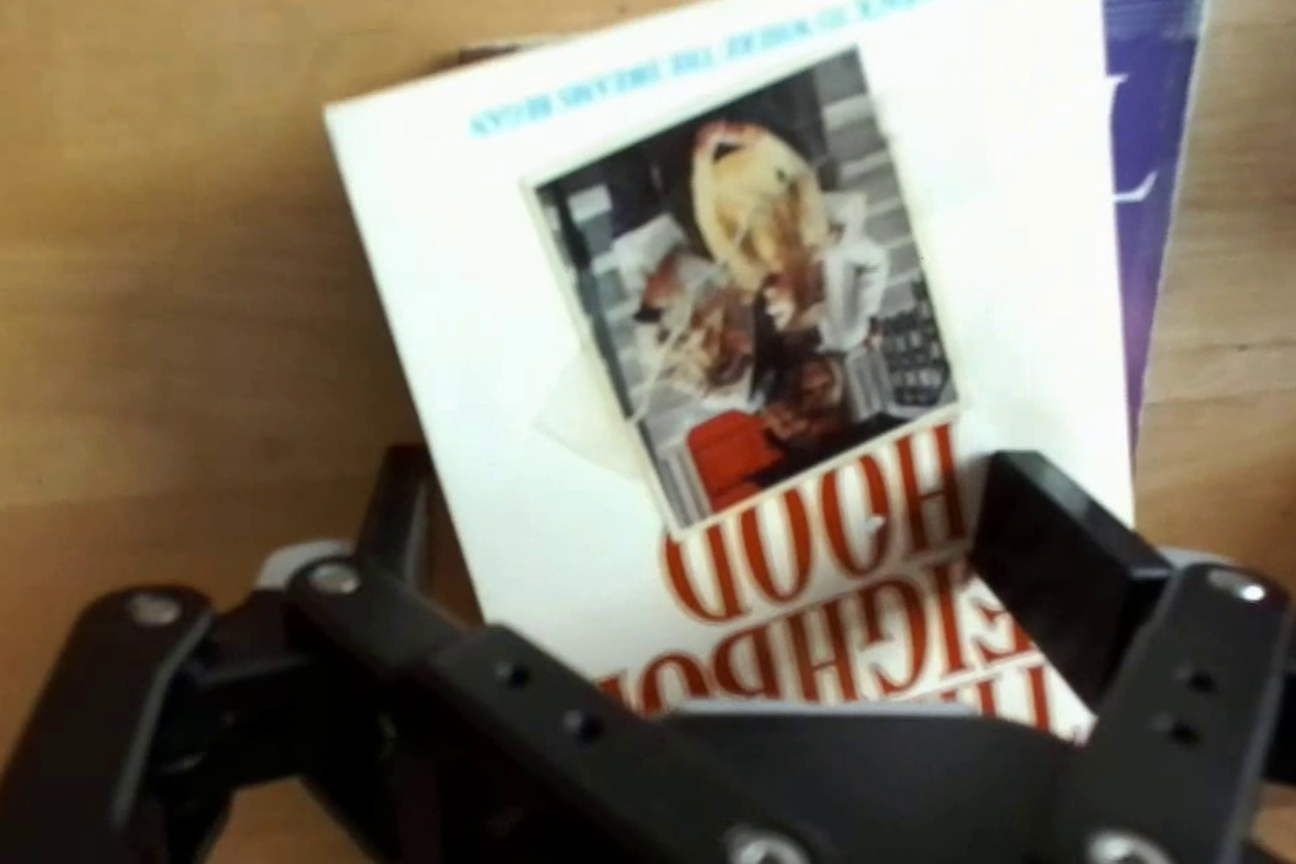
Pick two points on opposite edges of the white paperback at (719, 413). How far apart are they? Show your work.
True span ≈ 10.2 cm
Endpoints: (444, 488), (1118, 305)
Span in the image = √((1118 − 444)² + (488 − 305)²) = 698 px
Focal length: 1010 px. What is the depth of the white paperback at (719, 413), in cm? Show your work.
Depth = focal length × true span / span in the image = 1010 × 10.2 / 698 = 14.8 cm
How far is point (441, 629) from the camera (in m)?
0.103
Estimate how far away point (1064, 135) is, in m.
0.141
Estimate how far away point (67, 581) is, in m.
0.196
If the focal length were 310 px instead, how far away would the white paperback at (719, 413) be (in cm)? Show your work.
Depth = focal length × true span / span in the image = 310 × 10.2 / 698 = 4.5 cm
